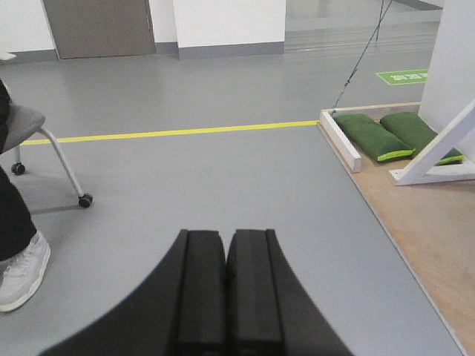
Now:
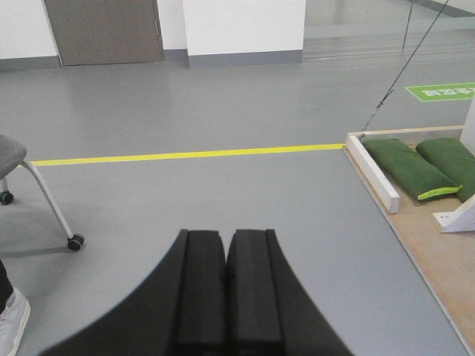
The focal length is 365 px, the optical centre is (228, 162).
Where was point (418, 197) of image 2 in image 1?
[378, 158]
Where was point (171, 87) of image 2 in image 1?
[163, 76]
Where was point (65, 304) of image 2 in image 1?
[80, 246]
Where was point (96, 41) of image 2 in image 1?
[92, 35]
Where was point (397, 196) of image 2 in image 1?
[359, 157]
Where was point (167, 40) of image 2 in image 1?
[158, 34]
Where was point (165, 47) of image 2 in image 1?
[156, 41]
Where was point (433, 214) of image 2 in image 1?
[390, 171]
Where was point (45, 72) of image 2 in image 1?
[43, 65]
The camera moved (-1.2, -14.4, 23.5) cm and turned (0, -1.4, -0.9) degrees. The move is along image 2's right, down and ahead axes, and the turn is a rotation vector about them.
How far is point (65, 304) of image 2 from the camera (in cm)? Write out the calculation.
In image 1: (80, 246)
Lens distortion: small
Without the rotation = (80, 246) rotated by (0, 1.4, 0.9) degrees = (89, 243)
Disparity in y = 243 - 304 = -61 px
Pixels from centre = 243 - 162 = 81 px
Depth = (focal length * move down - pixels from centre * move ahead) / disparity = (365 * (-14.4) - 81 * 23.5) / (-61) = (-5256 - 1903.5) / (-61) = -7159.5 / (-61) = 117.4 cm
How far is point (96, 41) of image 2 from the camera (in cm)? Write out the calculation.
In image 1: (92, 35)
Lens distortion: small
Without the rotation = (92, 35) rotated by (0, 1.4, 0.9) degrees = (104, 34)
Disparity in x = 104 - 96 = 8 px, too small to triangulate
Estimated depth ~ 325.7 cm
